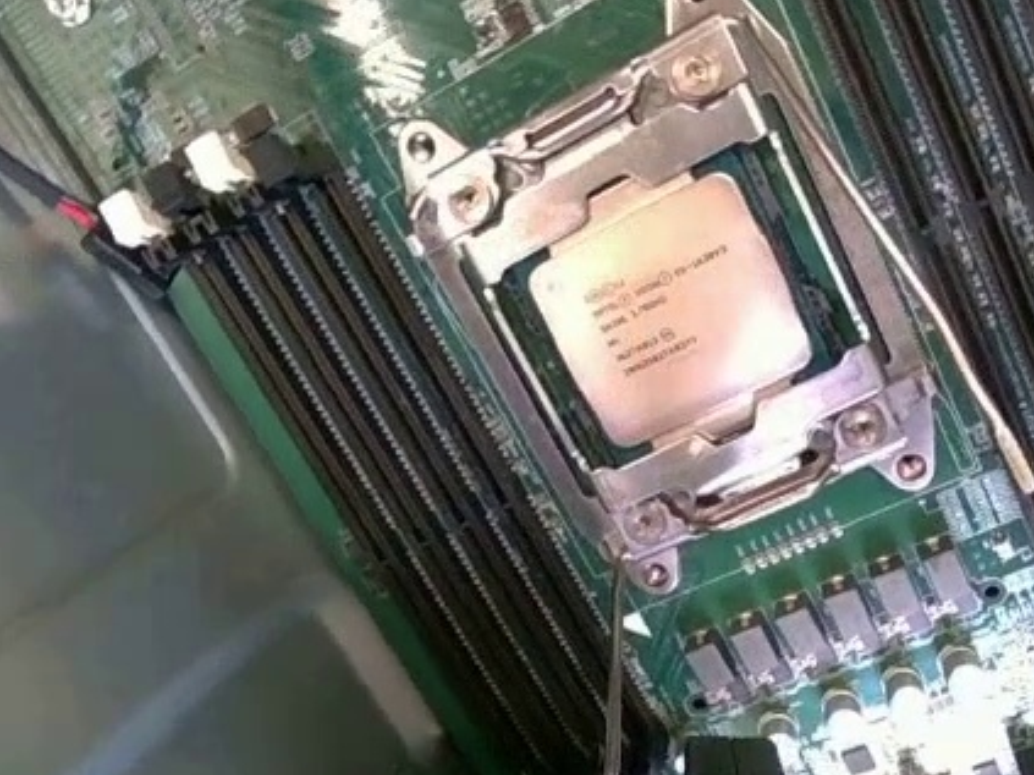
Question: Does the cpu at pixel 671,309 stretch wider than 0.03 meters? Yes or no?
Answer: yes

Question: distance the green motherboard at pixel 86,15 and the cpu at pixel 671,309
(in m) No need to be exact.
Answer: 0.12 meters

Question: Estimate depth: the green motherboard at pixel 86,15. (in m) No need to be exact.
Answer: 0.18 meters

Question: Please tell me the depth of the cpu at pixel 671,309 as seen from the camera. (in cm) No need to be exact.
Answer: 18 centimeters

